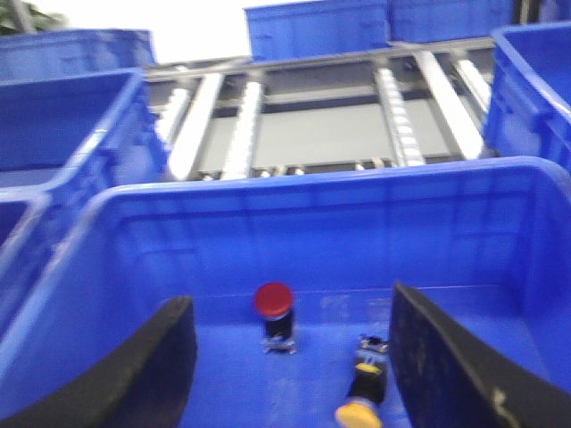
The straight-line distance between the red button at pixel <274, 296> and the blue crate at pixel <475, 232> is 0.21 m.
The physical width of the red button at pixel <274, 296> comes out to 0.04 m.
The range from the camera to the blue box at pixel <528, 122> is 0.53 m.
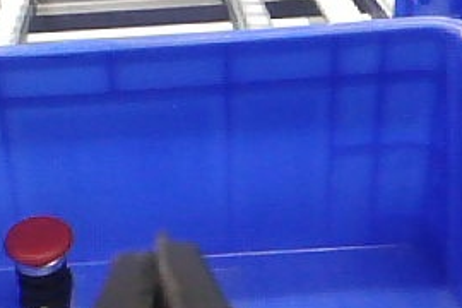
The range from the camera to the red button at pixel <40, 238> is 0.47 m.
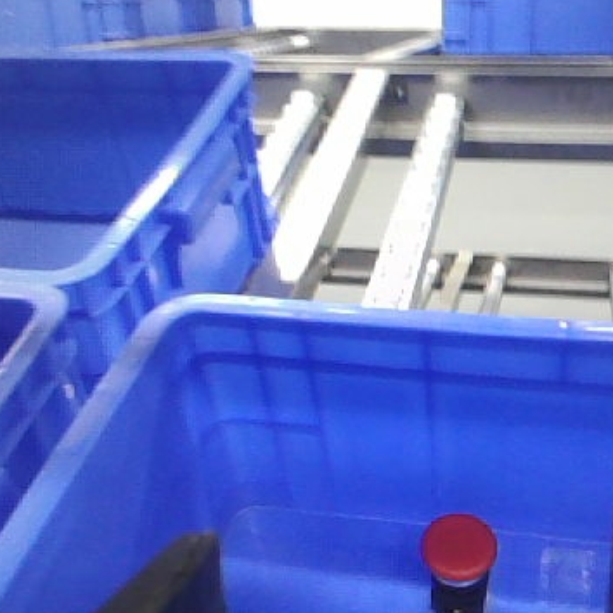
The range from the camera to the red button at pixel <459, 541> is 0.43 m.
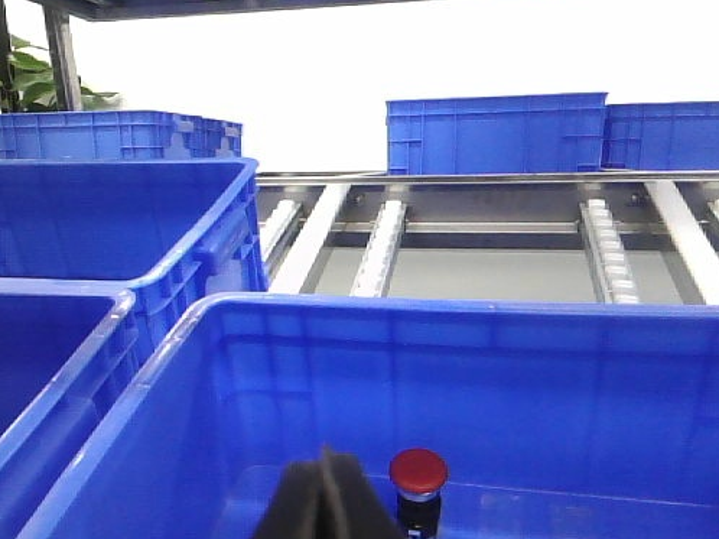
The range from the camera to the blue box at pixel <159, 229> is 0.87 m.
